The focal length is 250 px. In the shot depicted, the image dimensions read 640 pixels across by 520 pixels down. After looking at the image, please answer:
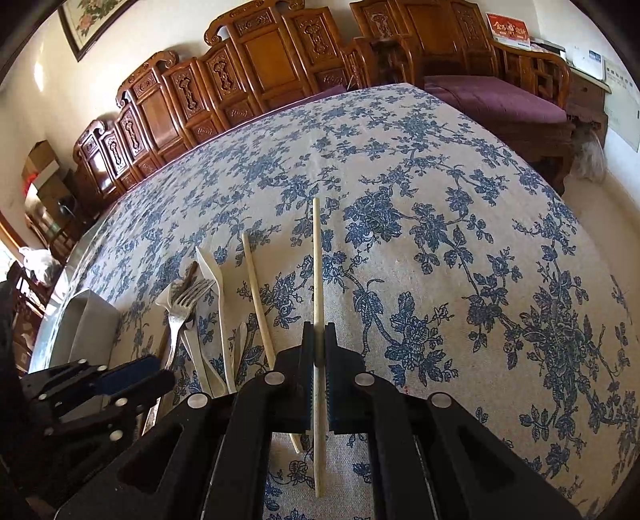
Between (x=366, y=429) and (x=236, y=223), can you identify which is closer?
(x=366, y=429)

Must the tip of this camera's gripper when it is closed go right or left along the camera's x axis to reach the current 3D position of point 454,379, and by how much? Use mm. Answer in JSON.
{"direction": "right", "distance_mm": 72}

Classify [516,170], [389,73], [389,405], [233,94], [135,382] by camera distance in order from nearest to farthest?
[389,405], [135,382], [516,170], [389,73], [233,94]

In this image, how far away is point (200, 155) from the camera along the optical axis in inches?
19.93

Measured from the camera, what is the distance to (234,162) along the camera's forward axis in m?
0.381

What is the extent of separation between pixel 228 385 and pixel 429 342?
0.426 ft

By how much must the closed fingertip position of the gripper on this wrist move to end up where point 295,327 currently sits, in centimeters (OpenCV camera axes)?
(-1.7, 0.2, 3.1)

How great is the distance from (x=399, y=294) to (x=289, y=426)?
0.109m

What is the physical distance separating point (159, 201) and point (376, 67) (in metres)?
0.619

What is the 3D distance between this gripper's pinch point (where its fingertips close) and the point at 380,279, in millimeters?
60

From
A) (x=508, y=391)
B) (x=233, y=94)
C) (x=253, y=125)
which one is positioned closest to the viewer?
(x=508, y=391)

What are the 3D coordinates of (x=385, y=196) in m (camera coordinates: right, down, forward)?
(0.060, -0.066, 0.210)

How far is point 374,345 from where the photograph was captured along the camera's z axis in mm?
137

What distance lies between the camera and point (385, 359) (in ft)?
0.426

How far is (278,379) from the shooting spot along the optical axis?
0.256 feet

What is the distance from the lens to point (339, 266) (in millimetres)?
178

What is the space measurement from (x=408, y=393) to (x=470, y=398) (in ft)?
0.117

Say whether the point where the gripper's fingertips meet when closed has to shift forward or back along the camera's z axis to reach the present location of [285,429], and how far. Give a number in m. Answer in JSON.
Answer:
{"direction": "back", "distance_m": 0.063}

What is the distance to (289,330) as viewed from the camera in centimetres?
16.0

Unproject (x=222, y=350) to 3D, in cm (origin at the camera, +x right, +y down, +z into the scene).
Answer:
(-6.9, 5.8, 16.2)

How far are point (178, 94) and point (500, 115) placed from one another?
1.452 metres

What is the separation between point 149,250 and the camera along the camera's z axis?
30.4 centimetres

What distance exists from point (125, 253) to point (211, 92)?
1.076 meters

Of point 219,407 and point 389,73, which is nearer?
point 219,407

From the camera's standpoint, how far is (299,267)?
19.0 centimetres

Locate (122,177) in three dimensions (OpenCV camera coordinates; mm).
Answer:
(-1354, -636, 1206)

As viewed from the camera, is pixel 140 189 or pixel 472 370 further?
pixel 140 189
